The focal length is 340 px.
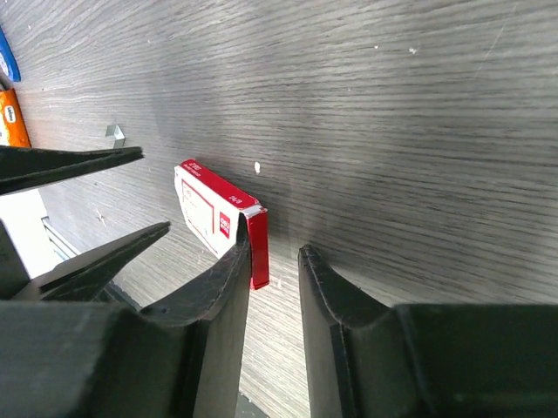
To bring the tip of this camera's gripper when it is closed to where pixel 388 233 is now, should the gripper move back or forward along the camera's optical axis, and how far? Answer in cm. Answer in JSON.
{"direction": "back", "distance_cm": 3.1}

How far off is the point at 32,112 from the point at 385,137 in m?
0.464

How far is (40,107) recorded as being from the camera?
378 millimetres

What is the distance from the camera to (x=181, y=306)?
77 mm

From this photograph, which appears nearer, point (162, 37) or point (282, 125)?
point (282, 125)

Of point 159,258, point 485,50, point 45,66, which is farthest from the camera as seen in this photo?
point 45,66

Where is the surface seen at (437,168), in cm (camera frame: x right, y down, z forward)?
(4.6, -1.2, 9.9)

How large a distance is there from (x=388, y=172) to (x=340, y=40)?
0.145 feet

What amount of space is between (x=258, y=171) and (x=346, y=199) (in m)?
0.047

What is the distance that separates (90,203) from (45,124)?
0.111 meters

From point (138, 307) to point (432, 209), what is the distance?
35.8 cm

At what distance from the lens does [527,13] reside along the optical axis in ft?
0.242

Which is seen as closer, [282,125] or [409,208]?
[409,208]

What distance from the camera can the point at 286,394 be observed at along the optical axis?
0.694ft

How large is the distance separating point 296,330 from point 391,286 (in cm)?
7.3

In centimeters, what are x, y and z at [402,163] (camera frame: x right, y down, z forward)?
(3.8, -1.4, 10.6)

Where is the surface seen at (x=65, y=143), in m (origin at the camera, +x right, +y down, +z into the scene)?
(-0.228, -0.069, 0.359)

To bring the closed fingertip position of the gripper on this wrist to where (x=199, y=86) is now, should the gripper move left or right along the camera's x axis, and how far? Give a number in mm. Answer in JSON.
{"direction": "left", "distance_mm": 36}

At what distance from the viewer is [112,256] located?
17.4cm

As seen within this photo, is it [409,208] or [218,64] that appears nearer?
[409,208]

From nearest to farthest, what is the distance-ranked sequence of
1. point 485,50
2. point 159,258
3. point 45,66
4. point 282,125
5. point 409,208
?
1. point 485,50
2. point 409,208
3. point 282,125
4. point 159,258
5. point 45,66

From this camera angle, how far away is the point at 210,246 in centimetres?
17.3

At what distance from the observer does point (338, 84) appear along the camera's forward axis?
11.2 cm

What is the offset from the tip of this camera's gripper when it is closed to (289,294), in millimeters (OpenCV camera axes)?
(8, 25, 22)

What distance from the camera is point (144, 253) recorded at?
307mm

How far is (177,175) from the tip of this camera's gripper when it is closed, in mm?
72

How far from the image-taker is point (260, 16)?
124 mm
